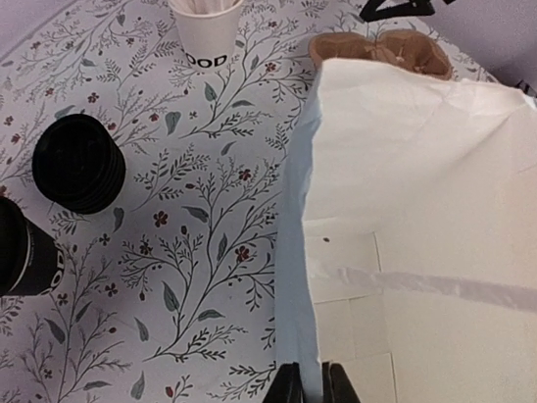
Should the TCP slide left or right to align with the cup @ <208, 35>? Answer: left
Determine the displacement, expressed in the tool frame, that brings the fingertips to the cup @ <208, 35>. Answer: left: 116mm; up: 119mm; forward: 318mm
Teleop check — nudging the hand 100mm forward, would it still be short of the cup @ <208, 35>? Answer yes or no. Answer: yes
